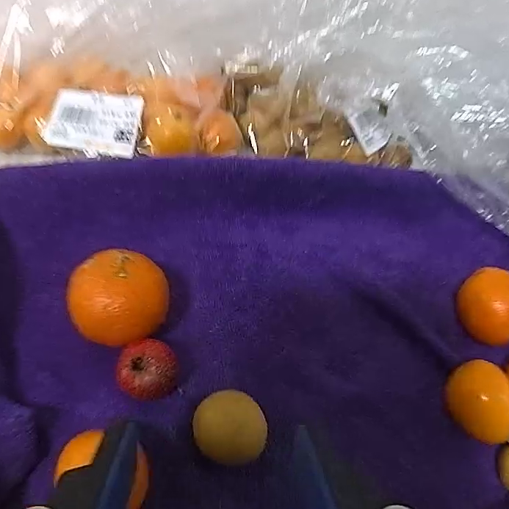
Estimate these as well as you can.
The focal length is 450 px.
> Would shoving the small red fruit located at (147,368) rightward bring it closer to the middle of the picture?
yes
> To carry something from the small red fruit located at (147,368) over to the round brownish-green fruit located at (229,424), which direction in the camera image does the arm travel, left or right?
right
